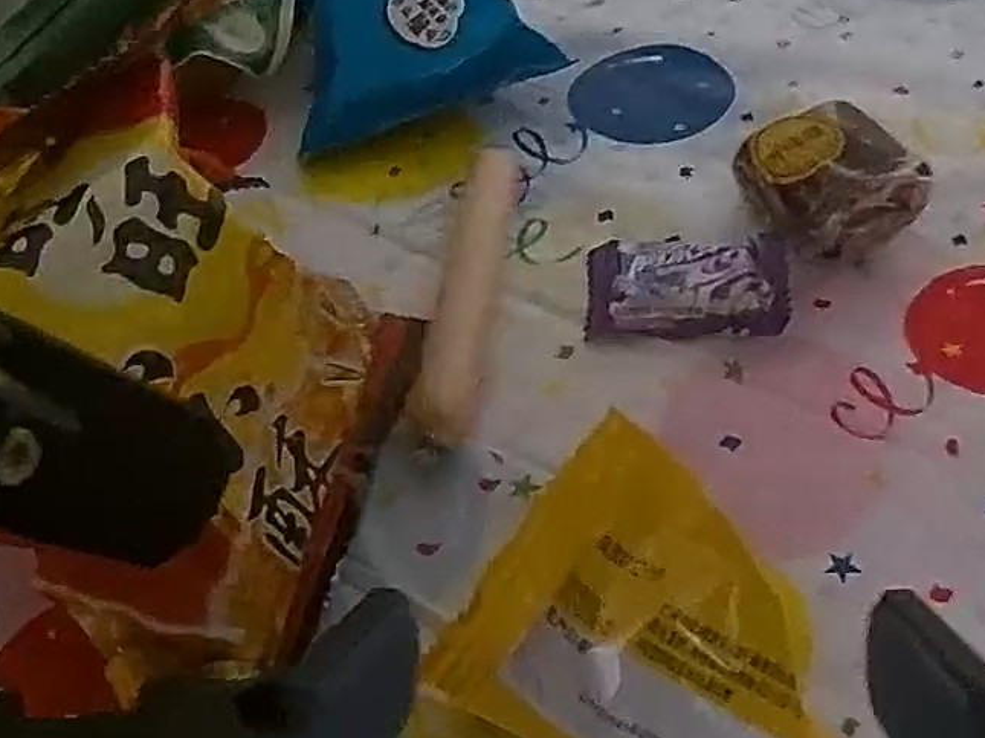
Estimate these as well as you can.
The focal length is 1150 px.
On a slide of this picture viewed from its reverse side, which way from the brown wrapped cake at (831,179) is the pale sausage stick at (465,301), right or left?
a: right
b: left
a

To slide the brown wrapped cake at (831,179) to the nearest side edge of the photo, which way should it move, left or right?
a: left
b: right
b

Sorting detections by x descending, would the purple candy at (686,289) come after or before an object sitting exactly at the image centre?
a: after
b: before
b

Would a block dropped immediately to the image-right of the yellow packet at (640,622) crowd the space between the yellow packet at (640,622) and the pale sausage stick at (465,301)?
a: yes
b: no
b

